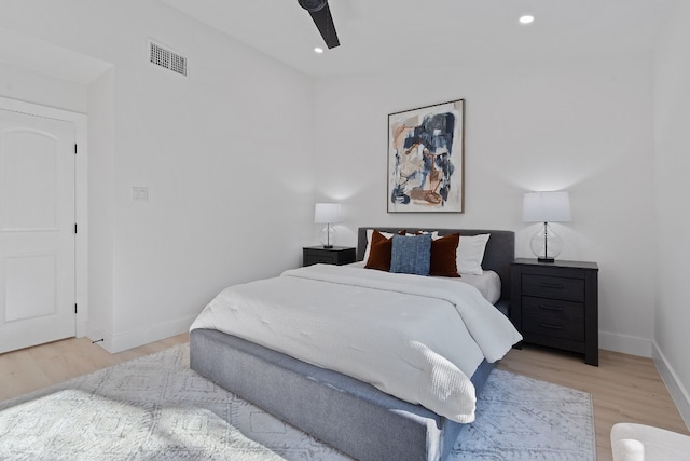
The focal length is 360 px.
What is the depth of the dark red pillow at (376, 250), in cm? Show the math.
Edge pixels: (378, 230), (372, 269)
Real size ≈ 36.4 cm
Size in the image = √((378 − 372)² + (269 − 230)²) = 39 px
Depth = focal length × real size / size in the image = 360 × 36.4 / 39 = 336.0 cm
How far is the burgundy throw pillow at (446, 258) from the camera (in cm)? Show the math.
Edge pixels: (450, 234), (450, 278)
Real size ≈ 37.6 cm
Size in the image = 278 − 234 = 44 px
Depth = focal length × real size / size in the image = 360 × 37.6 / 44 = 307.6 cm
